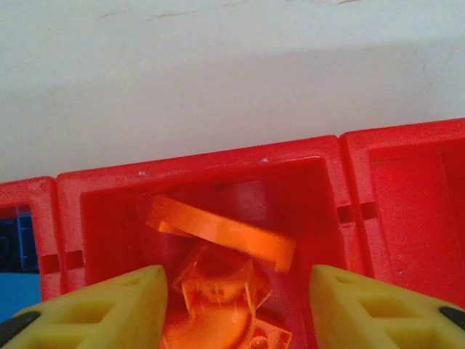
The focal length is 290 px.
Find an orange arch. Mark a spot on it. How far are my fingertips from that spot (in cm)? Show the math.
Where the fingertips would meet: pixel (237, 280), depth ≈ 9.4 cm
Orange arch: pixel (221, 233), depth ≈ 13.5 cm
Ahead = object depth - fingertip depth = 13.5 - 9.4 = 4.1 cm
Right of the fingertips ≈ -0.7 cm
Down from the fingertips ≈ -0.7 cm
Total distance = sqrt(ahead^2 + right^2 + down^2) = sqrt(4.1^2 + (-0.7)^2 + (-0.7)^2) = 4.2 cm
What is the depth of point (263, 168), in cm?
12.7
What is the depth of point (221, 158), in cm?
12.1
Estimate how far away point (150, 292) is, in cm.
7.9
